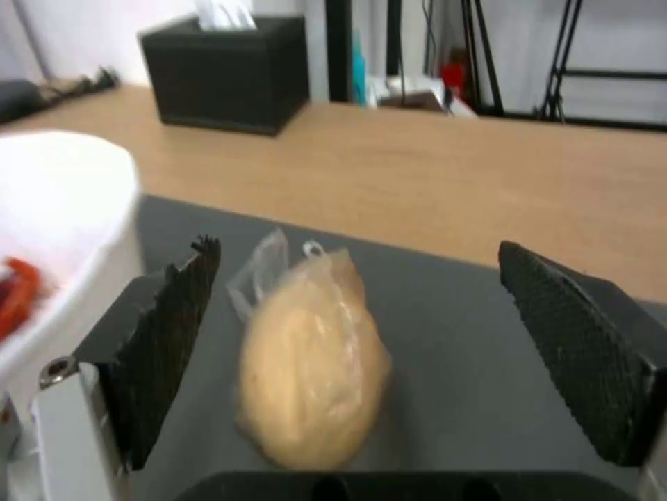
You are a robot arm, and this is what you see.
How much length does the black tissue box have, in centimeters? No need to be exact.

22 cm

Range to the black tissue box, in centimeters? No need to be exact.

43 cm

